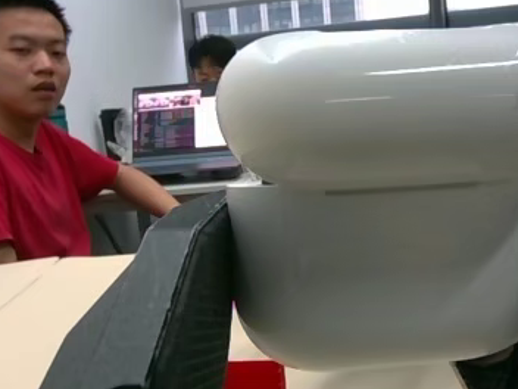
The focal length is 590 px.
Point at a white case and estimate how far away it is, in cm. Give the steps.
Pixel: (401, 190)
Opposite edges: (401, 31), (410, 361)
Span in the image = √((410 − 401)² + (361 − 31)²) = 330 px
True span ≈ 5.0 cm
Depth = focal length × true span ÷ span in the image = 590 × 5.0 ÷ 330 = 8.9 cm
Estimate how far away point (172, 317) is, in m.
0.07
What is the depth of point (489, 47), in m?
0.08
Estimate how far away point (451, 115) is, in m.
0.08
